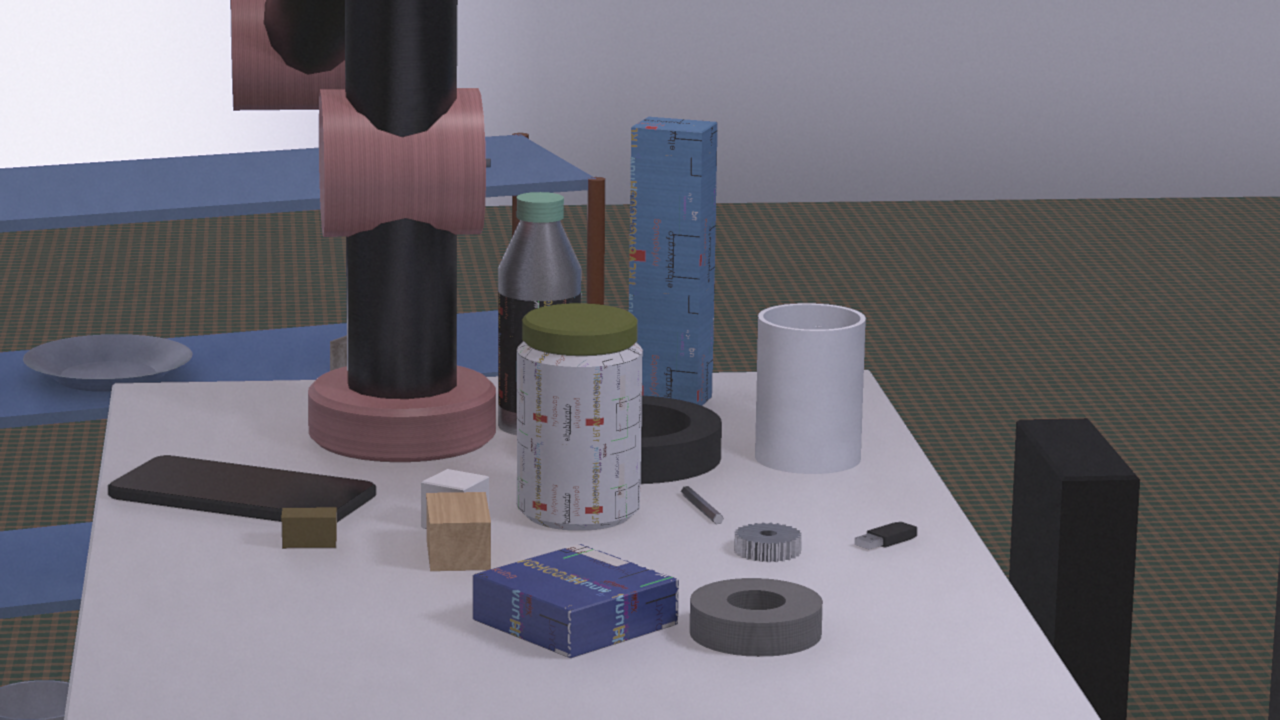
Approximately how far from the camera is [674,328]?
85.46 inches

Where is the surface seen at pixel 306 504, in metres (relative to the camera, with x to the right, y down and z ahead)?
(-0.198, 0.086, 1.955)

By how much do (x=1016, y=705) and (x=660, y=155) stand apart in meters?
0.584

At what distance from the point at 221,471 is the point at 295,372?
124.1 centimetres

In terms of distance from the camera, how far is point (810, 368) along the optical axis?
6.677ft

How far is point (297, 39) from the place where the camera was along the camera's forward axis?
2.205m

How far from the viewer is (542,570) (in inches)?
70.47

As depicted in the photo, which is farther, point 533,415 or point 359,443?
point 359,443

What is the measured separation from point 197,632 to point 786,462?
445mm

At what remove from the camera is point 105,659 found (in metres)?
1.726

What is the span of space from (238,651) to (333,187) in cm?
38.5

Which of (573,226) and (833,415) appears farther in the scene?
(573,226)

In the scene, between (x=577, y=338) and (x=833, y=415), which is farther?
(x=833, y=415)

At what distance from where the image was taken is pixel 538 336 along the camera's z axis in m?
1.915

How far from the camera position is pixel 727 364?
17.859 ft

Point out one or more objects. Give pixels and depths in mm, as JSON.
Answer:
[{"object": "box", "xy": [575, 600], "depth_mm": 1744}]

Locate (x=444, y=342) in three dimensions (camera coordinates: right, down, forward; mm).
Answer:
(-123, -11, 2081)

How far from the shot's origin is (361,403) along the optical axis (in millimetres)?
2066
